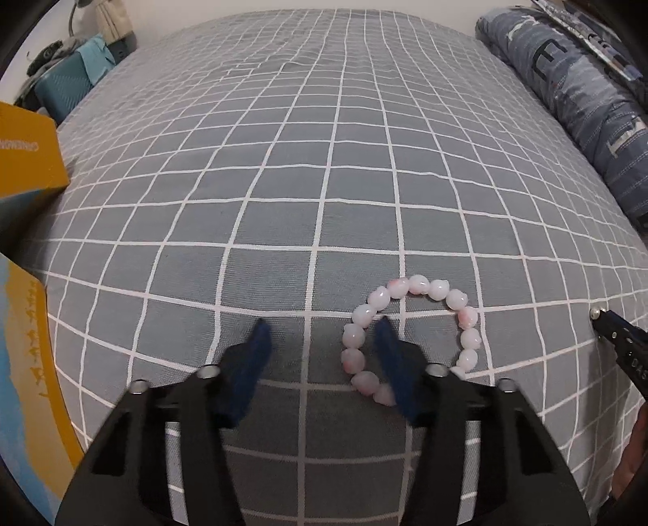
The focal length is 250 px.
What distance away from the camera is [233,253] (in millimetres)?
136

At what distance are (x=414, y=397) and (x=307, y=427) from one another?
5.6 centimetres

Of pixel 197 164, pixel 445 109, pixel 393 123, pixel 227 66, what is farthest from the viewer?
pixel 227 66

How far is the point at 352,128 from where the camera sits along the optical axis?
206 mm

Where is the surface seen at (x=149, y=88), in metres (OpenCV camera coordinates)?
(-0.365, -0.375, 0.328)

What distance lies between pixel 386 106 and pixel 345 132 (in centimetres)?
9.2

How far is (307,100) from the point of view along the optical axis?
23.7cm

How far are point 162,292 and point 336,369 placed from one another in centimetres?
10.6

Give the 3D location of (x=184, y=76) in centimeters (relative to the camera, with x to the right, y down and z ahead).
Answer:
(-27.8, -38.2, 33.5)

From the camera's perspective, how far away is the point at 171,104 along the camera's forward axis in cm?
26.2

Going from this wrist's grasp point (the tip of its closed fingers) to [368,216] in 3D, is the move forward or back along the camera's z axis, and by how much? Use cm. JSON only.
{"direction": "forward", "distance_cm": 2.0}

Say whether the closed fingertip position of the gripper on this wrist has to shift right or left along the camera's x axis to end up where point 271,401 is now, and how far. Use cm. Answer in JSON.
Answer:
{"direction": "left", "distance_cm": 2.3}

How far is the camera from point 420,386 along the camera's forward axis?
6.9 cm

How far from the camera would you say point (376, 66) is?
0.33 meters

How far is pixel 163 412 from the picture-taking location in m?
0.06

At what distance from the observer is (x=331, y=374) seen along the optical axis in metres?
0.11

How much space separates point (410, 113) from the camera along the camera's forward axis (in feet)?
0.77

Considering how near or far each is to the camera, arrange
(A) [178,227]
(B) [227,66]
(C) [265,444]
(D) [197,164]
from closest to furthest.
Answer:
(C) [265,444], (A) [178,227], (D) [197,164], (B) [227,66]

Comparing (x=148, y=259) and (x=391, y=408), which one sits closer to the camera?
(x=391, y=408)

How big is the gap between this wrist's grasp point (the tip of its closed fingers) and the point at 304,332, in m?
0.02

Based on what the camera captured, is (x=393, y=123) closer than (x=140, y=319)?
No

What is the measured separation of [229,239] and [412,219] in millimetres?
114

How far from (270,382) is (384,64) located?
0.50 m

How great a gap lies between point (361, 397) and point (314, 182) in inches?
5.34

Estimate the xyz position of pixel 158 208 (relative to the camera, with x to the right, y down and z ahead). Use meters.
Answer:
(-0.123, -0.043, 0.155)

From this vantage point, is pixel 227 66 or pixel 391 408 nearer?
pixel 391 408

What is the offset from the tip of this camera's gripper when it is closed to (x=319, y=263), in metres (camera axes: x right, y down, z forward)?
(-0.001, -0.036, 0.003)
